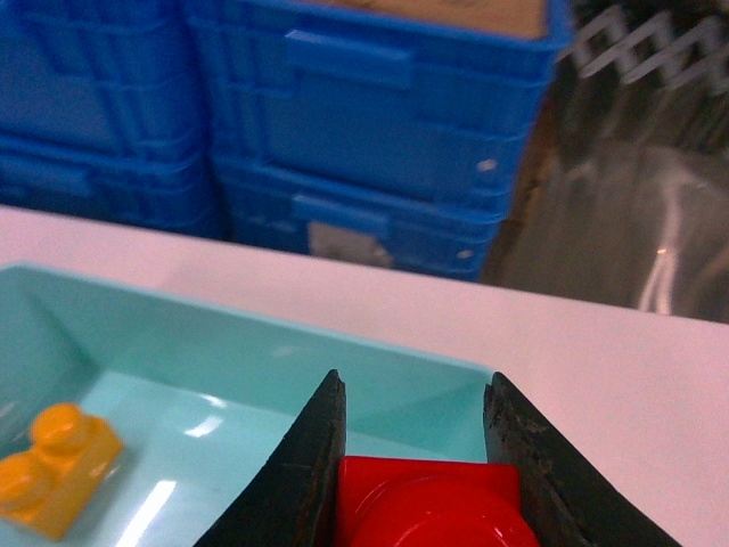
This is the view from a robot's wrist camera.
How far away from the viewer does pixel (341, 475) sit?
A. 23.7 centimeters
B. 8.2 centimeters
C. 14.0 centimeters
B. 8.2 centimeters
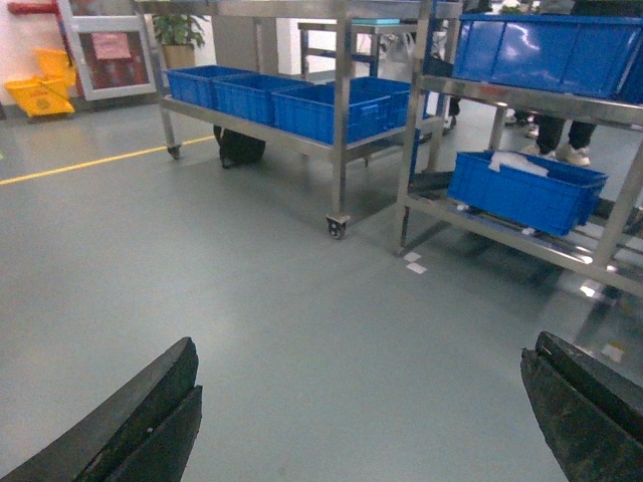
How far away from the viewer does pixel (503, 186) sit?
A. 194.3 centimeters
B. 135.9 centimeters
B. 135.9 centimeters
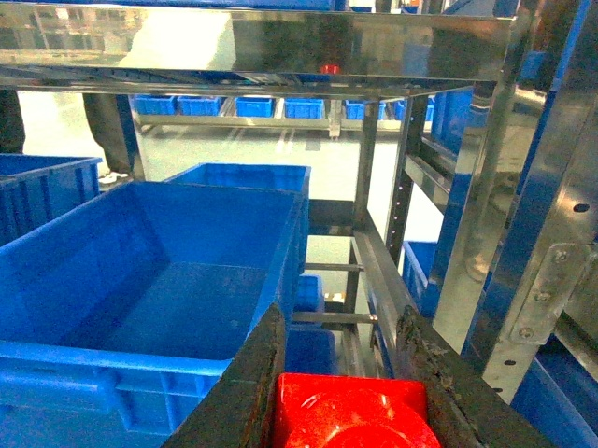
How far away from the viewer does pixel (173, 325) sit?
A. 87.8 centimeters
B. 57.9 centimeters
B. 57.9 centimeters
